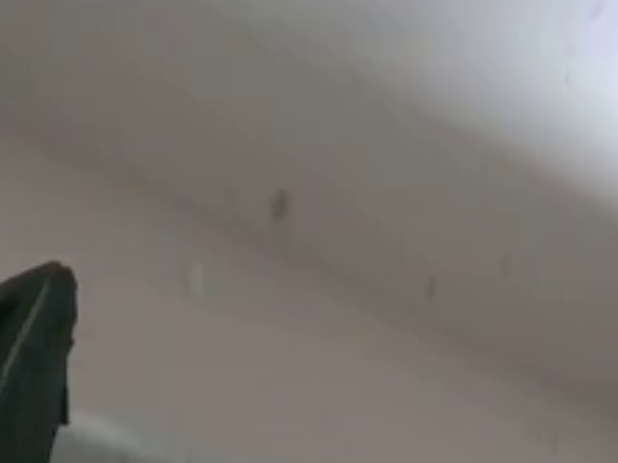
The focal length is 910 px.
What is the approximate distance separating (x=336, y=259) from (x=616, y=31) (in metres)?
0.11

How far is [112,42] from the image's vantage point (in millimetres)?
266

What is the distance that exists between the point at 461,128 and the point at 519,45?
29mm

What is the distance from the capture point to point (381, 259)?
0.28m

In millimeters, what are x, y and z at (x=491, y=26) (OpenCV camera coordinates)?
(53, -58, 267)

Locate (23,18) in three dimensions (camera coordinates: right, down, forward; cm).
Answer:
(-7.8, -5.8, 26.3)

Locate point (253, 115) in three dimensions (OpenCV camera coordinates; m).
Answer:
(-0.016, -0.033, 0.271)

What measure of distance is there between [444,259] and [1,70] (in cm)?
13.9

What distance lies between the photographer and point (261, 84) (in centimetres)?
27.0

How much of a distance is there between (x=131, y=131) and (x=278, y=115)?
0.04 meters

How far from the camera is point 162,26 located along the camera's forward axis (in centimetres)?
26.5

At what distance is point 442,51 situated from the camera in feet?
0.88

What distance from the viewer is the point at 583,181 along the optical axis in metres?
0.28

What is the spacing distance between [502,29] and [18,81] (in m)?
0.14

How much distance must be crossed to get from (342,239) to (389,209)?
0.056 feet

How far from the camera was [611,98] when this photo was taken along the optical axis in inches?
10.76

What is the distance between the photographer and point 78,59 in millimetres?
266

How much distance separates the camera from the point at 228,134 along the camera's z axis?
272 mm
